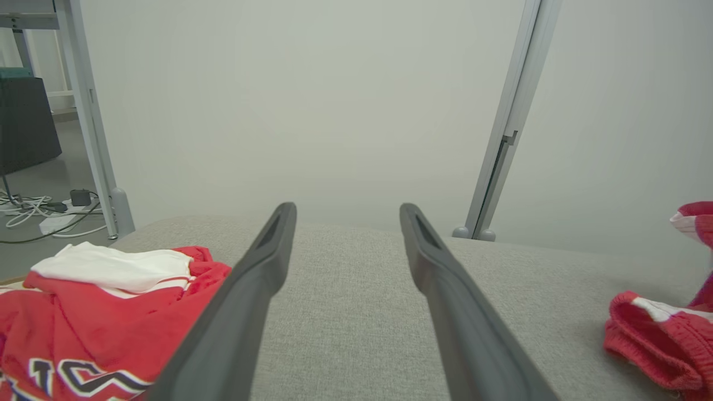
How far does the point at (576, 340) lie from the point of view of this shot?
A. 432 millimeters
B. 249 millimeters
B
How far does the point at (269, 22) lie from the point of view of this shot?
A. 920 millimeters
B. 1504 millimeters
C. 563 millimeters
C
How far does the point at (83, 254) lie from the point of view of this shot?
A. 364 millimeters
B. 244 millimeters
B
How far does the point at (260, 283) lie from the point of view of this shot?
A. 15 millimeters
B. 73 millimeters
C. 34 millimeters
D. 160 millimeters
B
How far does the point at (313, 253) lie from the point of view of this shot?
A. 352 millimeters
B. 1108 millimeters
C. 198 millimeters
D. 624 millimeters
A
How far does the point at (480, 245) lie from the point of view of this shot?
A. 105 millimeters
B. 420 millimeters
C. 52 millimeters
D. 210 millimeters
B
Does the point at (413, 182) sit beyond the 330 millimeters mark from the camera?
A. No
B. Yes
B
